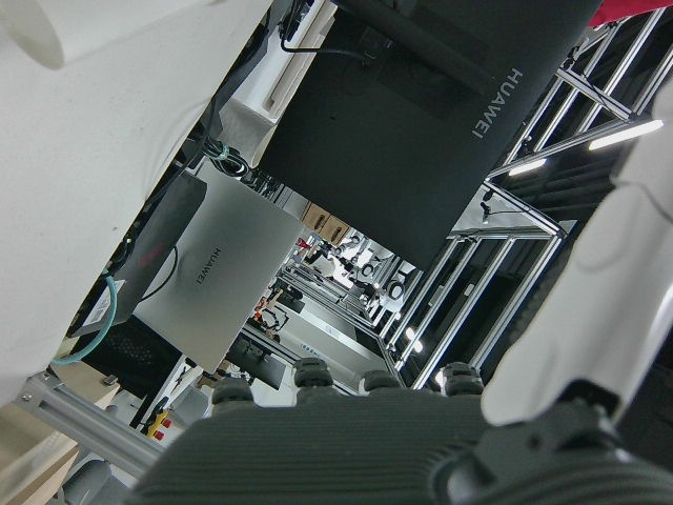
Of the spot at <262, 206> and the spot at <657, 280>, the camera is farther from the spot at <262, 206>.
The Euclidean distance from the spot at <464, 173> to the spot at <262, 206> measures 14 inches.
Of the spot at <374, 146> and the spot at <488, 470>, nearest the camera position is the spot at <488, 470>.
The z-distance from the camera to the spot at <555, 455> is 3 inches.
